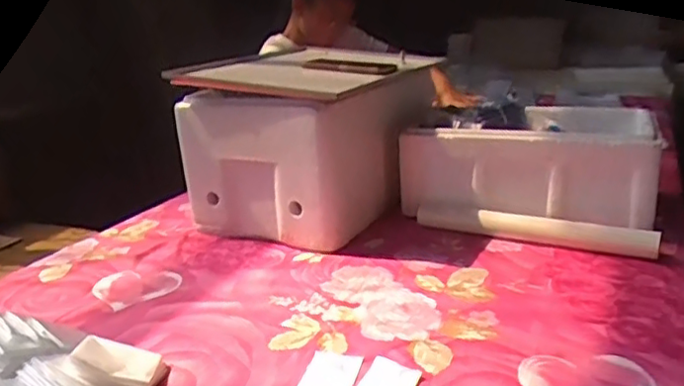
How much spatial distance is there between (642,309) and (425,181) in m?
0.38

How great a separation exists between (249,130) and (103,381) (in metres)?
0.43

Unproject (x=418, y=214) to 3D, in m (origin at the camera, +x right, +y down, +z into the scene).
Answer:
(0.124, 0.034, 1.023)

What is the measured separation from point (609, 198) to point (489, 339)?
0.46 meters

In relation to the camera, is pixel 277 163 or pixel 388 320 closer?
pixel 388 320

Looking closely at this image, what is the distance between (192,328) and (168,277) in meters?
0.16

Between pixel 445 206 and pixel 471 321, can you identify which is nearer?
pixel 471 321

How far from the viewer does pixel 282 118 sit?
894mm

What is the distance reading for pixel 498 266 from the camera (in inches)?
33.64

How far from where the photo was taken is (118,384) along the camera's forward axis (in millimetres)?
627

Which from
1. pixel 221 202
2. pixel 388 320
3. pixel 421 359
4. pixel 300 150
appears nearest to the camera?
pixel 421 359

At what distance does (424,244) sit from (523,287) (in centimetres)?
19.3

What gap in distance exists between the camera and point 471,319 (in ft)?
2.42

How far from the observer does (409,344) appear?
2.317 ft

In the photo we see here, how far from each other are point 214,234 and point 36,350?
388 mm

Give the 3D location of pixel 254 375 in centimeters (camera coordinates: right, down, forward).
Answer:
(-9.3, 19.4, 67.5)

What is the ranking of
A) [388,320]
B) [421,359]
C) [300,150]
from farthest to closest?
[300,150] > [388,320] > [421,359]

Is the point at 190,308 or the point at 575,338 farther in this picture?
the point at 190,308

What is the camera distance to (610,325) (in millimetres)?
715

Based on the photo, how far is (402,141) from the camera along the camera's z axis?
39.93 inches

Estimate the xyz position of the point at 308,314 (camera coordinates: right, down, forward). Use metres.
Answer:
(-0.041, 0.149, 0.780)

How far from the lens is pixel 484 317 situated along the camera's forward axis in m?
0.74

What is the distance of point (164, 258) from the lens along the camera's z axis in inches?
37.57
